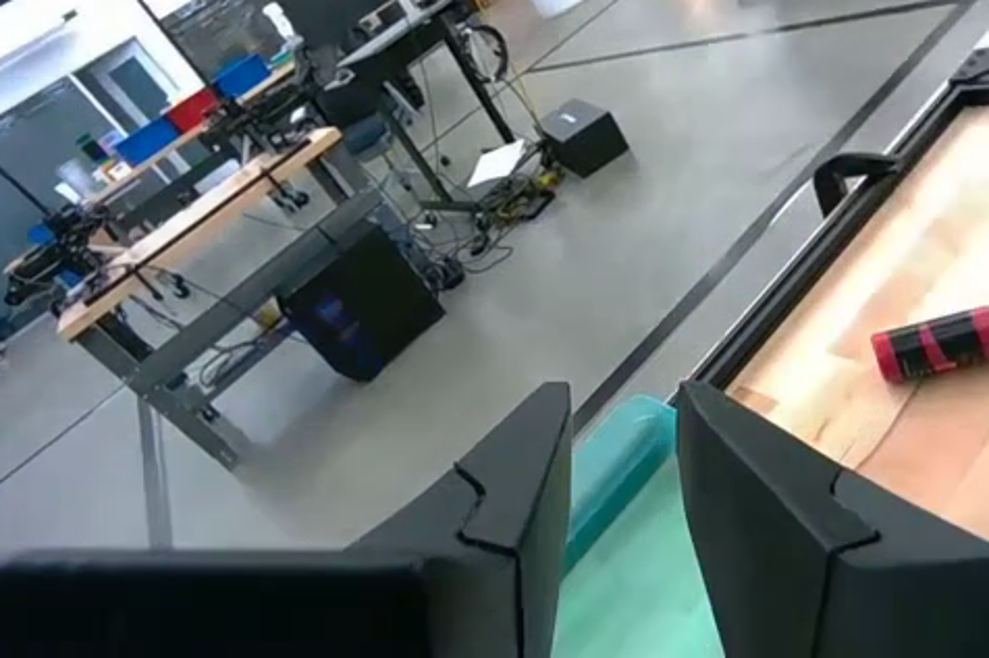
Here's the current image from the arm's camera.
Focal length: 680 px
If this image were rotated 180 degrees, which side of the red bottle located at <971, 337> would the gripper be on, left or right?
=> right
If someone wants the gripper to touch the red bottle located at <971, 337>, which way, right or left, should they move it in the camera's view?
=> right
